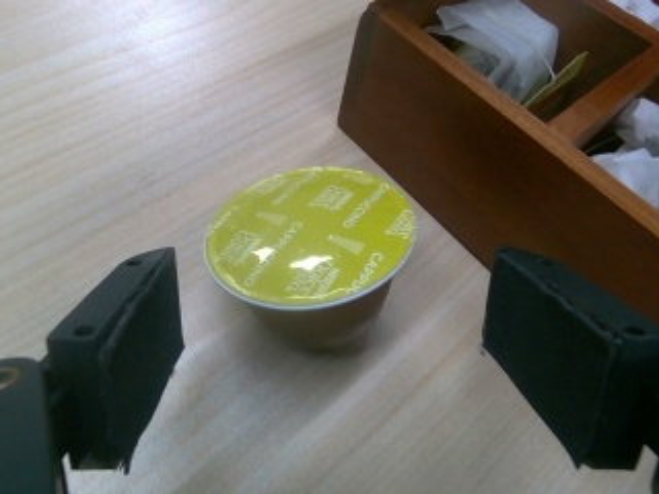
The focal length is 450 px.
Find the real distance, not the image one, between the yellow-lidded coffee capsule at (x=309, y=241) and the wooden compartment box at (x=491, y=196). A rough figure will do.

0.06m

Set the gripper width for the yellow-lidded coffee capsule at (x=309, y=241): how wide is it? A rough figure will do.

0.05m

What's the depth of the yellow-lidded coffee capsule at (x=309, y=241) in this frame? A rough figure will do.

0.11m

